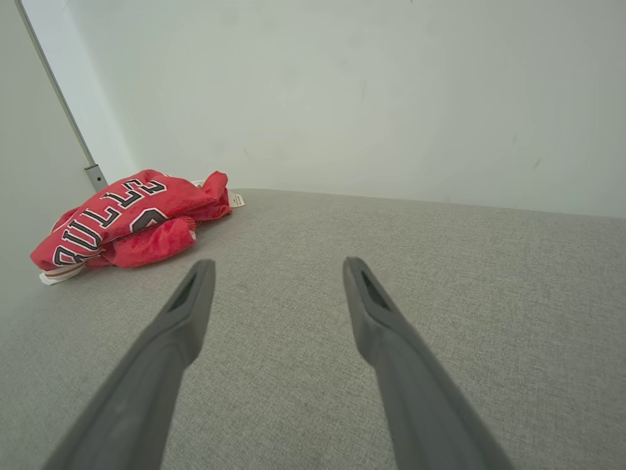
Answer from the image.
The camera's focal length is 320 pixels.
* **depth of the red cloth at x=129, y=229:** 0.377 m
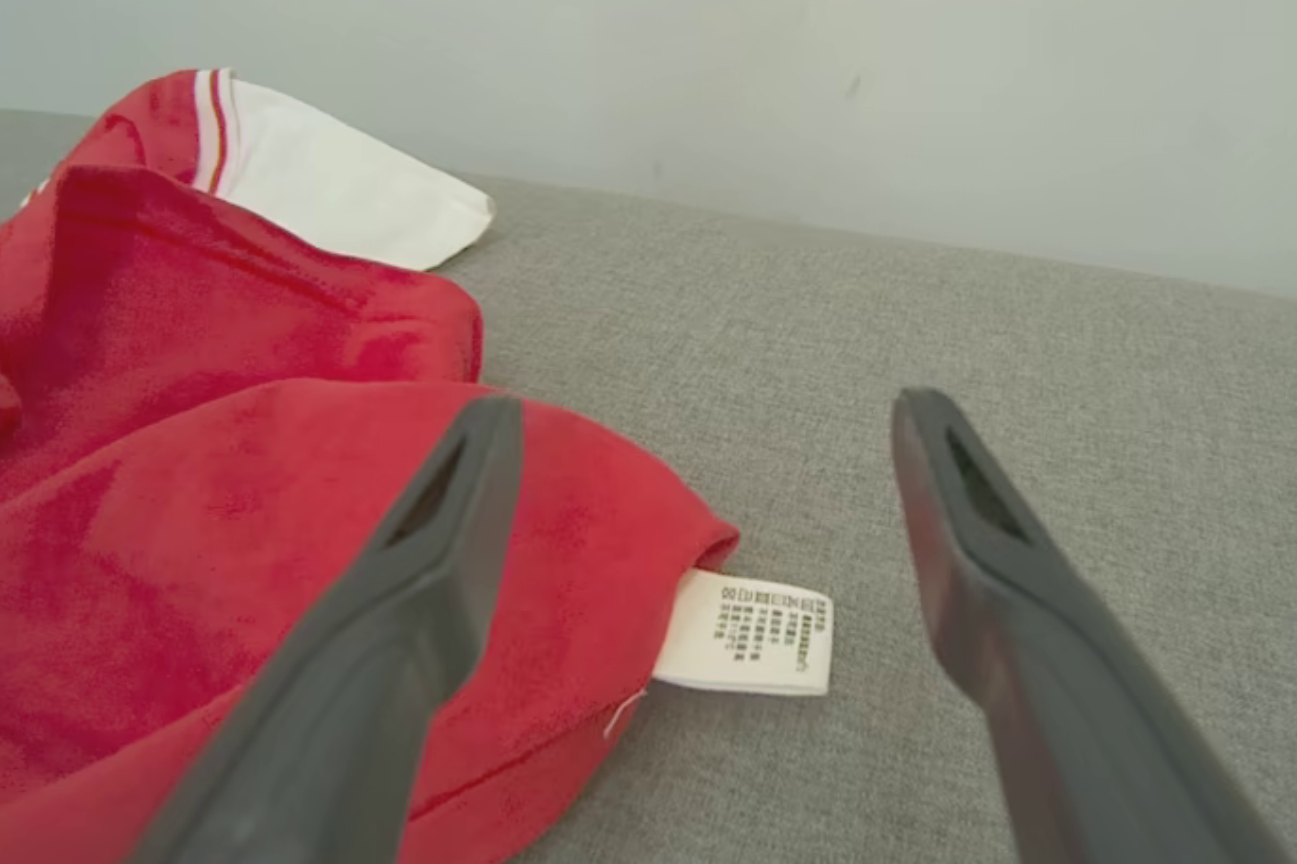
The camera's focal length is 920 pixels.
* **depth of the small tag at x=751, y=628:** 0.181 m
